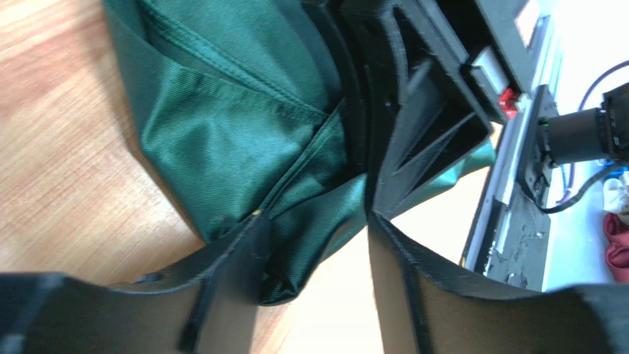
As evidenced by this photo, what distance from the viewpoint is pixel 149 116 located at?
0.407 feet

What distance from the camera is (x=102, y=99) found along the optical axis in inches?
4.76

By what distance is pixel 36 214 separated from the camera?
0.105 metres

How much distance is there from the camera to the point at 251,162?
0.505ft

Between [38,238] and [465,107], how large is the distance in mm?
176

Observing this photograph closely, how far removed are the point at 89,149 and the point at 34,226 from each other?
0.031 m

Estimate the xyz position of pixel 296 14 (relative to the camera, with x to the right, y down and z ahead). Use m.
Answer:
(-0.013, -0.094, 0.180)

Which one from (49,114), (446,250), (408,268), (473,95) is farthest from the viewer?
(446,250)

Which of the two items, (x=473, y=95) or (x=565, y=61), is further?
(x=565, y=61)

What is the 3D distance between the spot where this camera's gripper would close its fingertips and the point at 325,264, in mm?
41

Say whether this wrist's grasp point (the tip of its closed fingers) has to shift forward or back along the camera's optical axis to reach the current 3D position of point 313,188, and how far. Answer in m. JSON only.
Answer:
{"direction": "forward", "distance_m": 0.024}

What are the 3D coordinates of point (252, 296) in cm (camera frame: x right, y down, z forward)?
(-2.5, 4.4, 11.9)

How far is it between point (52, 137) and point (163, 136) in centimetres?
3.5

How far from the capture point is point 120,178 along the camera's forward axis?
121mm

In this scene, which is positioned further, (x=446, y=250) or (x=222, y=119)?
(x=446, y=250)

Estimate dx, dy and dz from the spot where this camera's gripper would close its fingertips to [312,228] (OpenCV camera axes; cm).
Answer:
(-0.3, 0.5, 0.6)

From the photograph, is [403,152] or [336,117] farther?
[336,117]

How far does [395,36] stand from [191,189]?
0.322ft

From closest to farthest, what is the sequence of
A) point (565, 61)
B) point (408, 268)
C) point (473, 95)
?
point (408, 268), point (473, 95), point (565, 61)

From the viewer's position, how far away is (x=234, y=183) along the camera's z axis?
5.73 inches

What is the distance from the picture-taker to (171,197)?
5.21 inches

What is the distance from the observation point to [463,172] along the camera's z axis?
0.270m

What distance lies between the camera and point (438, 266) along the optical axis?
85mm

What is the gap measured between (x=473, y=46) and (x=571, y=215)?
0.491 metres

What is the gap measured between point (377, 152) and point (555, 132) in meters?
0.357

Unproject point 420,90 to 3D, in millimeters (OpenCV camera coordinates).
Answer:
(45, -39, 140)

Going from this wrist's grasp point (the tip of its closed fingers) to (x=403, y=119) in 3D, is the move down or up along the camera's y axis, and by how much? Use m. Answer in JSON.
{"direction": "up", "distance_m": 0.046}
